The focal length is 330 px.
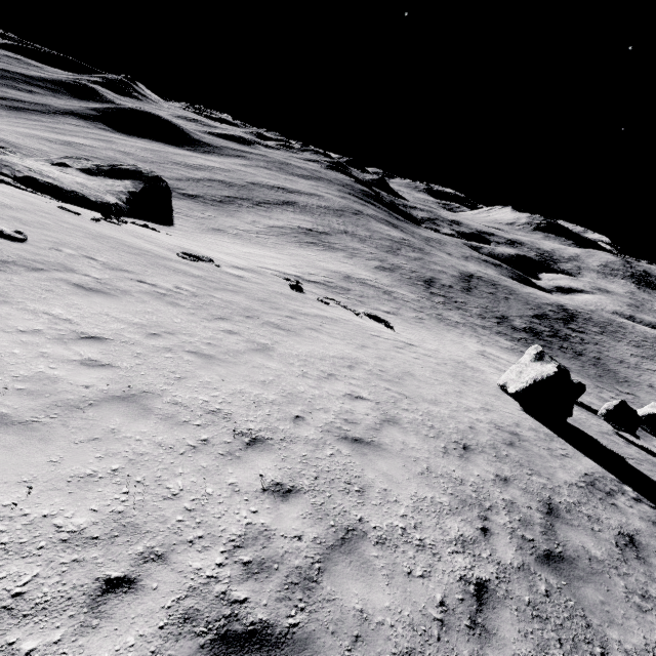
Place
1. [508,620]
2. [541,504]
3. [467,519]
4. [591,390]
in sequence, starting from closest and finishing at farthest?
[508,620]
[467,519]
[541,504]
[591,390]

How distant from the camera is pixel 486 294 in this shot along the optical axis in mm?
55000

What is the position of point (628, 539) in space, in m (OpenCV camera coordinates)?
(7.12, 5.01, 7.76)

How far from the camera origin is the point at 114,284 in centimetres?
997

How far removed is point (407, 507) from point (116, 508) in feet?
14.8

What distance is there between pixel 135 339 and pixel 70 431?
3230 mm

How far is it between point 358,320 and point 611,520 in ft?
43.0

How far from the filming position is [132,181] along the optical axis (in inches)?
1638

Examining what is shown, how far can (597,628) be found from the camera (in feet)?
17.0

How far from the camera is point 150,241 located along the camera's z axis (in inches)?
737

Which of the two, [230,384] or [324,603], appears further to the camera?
[230,384]

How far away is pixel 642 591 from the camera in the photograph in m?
6.37

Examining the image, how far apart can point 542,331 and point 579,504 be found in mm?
46577

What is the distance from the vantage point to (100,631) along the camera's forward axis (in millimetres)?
2684

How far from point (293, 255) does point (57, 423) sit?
3595 centimetres

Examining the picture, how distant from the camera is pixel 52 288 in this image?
27.0 ft

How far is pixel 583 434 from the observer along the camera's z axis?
539 inches

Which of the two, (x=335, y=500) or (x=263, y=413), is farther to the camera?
(x=263, y=413)

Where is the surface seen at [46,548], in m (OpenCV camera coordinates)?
(-2.62, 2.06, 3.06)

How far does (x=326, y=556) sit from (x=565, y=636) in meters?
3.85

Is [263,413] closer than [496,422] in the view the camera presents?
Yes

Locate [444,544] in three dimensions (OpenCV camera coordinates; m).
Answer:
(1.91, 3.56, 5.38)

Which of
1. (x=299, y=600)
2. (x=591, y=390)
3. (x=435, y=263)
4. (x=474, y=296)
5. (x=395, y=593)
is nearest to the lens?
(x=299, y=600)
